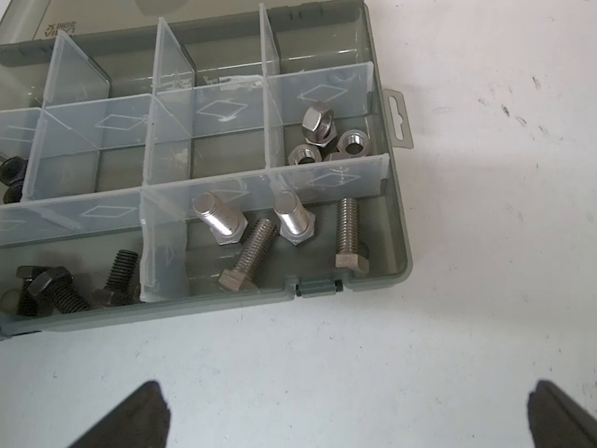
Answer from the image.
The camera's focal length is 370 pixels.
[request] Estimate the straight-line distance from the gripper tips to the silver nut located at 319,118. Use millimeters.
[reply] 189
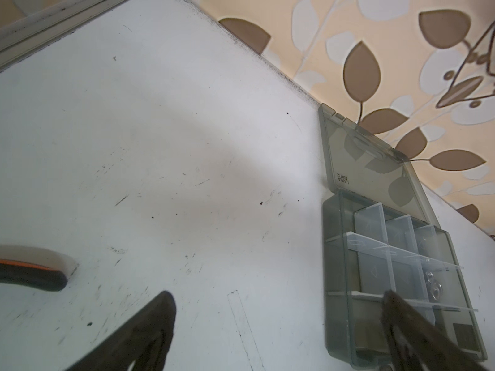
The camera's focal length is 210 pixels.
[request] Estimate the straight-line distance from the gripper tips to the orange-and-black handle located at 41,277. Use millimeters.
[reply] 180
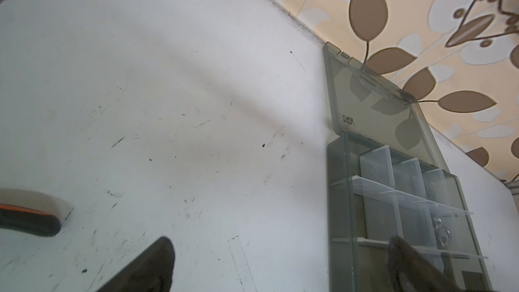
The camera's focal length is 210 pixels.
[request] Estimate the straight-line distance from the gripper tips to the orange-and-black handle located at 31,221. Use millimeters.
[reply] 180
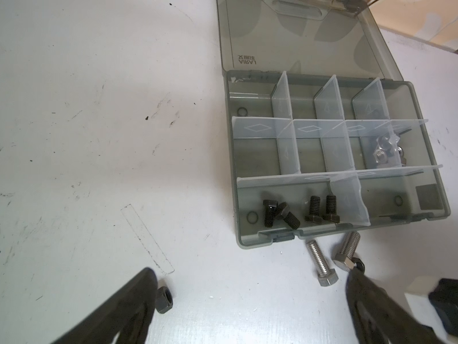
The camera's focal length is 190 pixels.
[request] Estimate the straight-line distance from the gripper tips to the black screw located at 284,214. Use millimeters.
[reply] 148
